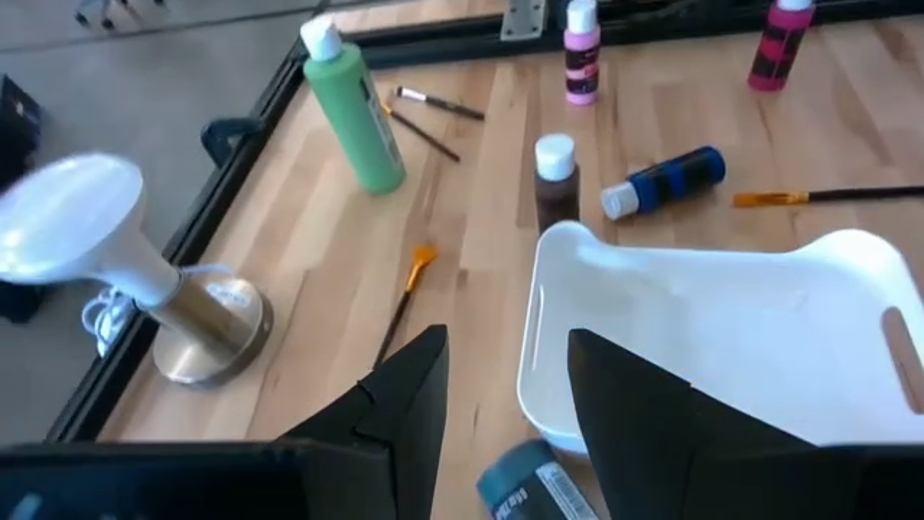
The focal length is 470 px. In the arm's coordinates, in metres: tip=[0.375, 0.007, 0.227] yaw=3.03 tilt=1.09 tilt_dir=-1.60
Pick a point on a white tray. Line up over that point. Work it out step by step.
White tray: pixel (758, 322)
Going straight down, the gripper lands: below the image
Offset right in the image ≈ 0.158 m
Offset up in the image ≈ 0.121 m
Image right, in the arm's axes = (cos(yaw), sin(yaw)) = (cos(3.03), sin(3.03)) = (-0.994, 0.111)
Image up, in the arm's axes = (-sin(yaw), cos(yaw)) = (-0.111, -0.994)
Move = offset right × image right + offset up × image up = 0.158 × (-0.994, 0.111) + 0.121 × (-0.111, -0.994) = (-0.170, -0.103) m
Goal = tip + move = (0.375, 0.007) + (-0.170, -0.103) = (0.205, -0.096) m
Distance to move = √((-0.170)² + (-0.103)²) = 0.199 m
Lined up before moving (within 0.02 m)? 0.199 ≥ 0.02, so no
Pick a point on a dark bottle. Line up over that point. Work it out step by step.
Dark bottle: pixel (556, 168)
Going straight down, the gripper lands: below the image
Offset right in the image ≈ 0.035 m
Offset up in the image ≈ 0.206 m
Image right, in the arm's axes = (cos(yaw), sin(yaw)) = (cos(3.03), sin(3.03)) = (-0.994, 0.111)
Image up, in the arm's axes = (-sin(yaw), cos(yaw)) = (-0.111, -0.994)
Move = offset right × image right + offset up × image up = 0.035 × (-0.994, 0.111) + 0.206 × (-0.111, -0.994) = (-0.058, -0.201) m
Goal = tip + move = (0.375, 0.007) + (-0.058, -0.201) = (0.317, -0.194) m
Distance to move = √((-0.058)² + (-0.201)²) = 0.209 m
Lined up before moving (within 0.02 m)? 0.209 ≥ 0.02, so no
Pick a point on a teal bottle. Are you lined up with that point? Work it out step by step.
Teal bottle: pixel (335, 65)
Going straight down, the gripper lands: below the image
Offset right in the image ≈ -0.125 m
Offset up in the image ≈ 0.307 m
Image right, in the arm's axes = (cos(yaw), sin(yaw)) = (cos(3.03), sin(3.03)) = (-0.994, 0.111)
Image up, in the arm's axes = (-sin(yaw), cos(yaw)) = (-0.111, -0.994)
Move = offset right × image right + offset up × image up = -0.125 × (-0.994, 0.111) + 0.307 × (-0.111, -0.994) = (0.090, -0.319) m
Goal = tip + move = (0.375, 0.007) + (0.090, -0.319) = (0.465, -0.312) m
Distance to move = √(0.090² + (-0.319)²) = 0.331 m
Lined up (within 0.02 m)? 0.331 ≥ 0.02, so no
